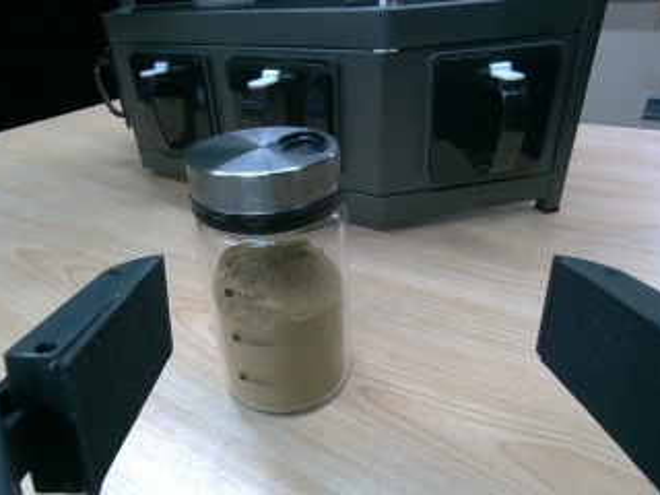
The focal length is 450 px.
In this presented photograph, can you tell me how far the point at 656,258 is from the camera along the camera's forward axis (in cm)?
28.9

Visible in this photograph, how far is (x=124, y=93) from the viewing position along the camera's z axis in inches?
16.07

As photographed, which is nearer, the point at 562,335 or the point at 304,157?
the point at 562,335

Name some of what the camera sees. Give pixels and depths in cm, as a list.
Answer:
- brown jar (277, 279): 16.4 cm

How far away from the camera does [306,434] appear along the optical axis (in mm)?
187

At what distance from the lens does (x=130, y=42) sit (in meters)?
0.36

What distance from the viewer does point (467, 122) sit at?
11.41 inches

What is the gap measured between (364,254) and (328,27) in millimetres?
146

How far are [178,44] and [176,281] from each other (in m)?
0.18

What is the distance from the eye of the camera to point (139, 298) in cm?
8.3

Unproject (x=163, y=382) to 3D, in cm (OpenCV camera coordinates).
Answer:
(-8.0, 6.5, 21.4)

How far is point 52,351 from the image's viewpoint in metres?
0.06

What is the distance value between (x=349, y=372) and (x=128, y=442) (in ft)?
0.33

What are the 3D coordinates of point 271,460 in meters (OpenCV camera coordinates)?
(-0.023, 0.085, 0.176)

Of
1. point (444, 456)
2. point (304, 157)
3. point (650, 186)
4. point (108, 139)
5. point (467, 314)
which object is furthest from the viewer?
point (108, 139)

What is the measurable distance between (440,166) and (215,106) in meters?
0.18

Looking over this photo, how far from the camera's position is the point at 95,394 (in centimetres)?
6.8

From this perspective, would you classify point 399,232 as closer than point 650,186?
Yes
